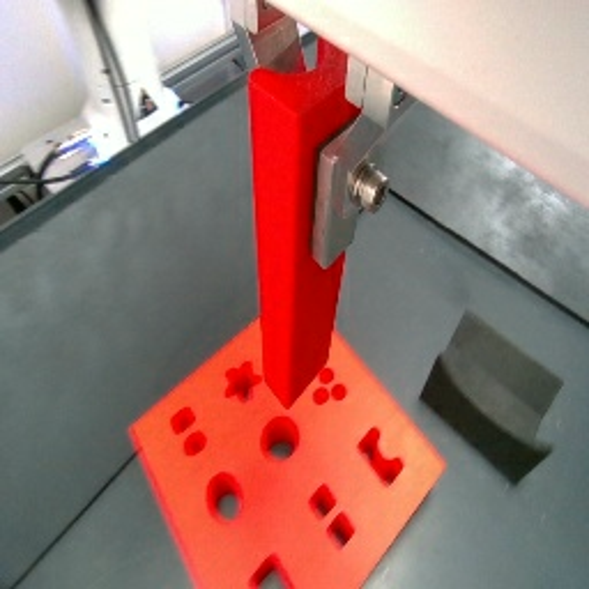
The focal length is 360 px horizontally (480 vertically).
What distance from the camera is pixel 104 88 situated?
51.3cm

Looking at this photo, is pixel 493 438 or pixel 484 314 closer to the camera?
pixel 493 438

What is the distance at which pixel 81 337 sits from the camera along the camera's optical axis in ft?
1.23

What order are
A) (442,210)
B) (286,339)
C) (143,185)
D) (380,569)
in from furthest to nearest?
1. (442,210)
2. (143,185)
3. (380,569)
4. (286,339)

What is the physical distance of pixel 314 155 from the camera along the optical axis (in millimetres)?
120

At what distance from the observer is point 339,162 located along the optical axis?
11.4 centimetres

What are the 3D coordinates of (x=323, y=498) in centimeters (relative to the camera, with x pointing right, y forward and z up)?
(3.5, 35.6, -14.9)

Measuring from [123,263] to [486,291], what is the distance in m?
0.49

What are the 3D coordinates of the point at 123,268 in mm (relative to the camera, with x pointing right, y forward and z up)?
(-182, 398, 24)

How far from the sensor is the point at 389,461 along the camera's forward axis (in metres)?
0.36

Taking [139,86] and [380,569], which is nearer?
[380,569]

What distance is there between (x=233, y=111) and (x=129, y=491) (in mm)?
366

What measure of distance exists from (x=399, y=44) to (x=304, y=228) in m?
0.07

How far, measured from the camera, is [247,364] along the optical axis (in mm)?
411

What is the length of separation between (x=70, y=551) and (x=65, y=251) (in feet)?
0.76

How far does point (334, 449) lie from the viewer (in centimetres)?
36.2

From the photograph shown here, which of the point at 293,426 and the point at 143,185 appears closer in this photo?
the point at 293,426

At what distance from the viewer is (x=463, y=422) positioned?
0.40m

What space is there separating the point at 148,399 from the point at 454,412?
351 mm

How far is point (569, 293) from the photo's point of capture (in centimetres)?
49.0

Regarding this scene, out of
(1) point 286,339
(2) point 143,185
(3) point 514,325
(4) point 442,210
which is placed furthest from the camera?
(4) point 442,210

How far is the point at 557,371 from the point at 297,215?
479 mm

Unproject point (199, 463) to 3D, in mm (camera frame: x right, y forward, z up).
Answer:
(-88, 357, -124)
